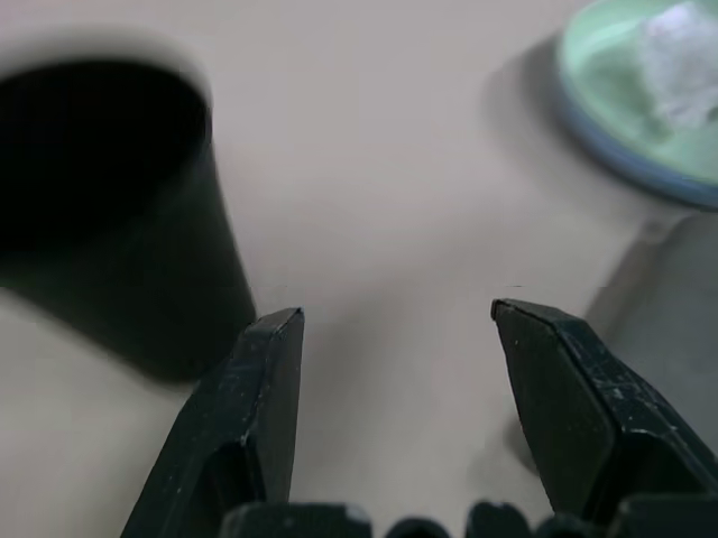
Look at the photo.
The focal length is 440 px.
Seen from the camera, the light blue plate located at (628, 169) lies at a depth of 25.9 centimeters.
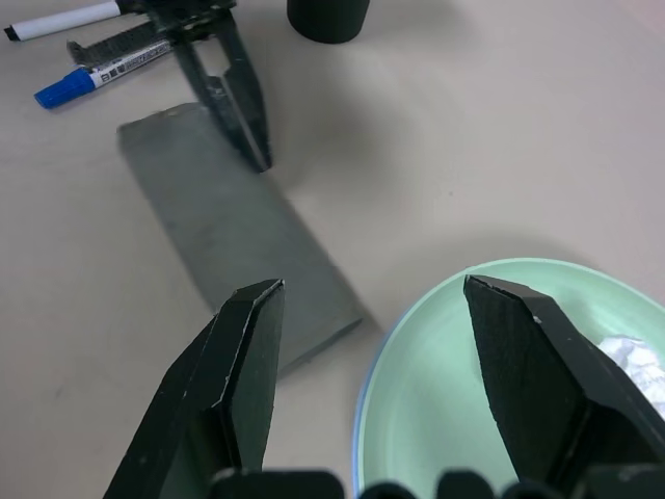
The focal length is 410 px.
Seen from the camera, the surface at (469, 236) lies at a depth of 23.4 centimeters.
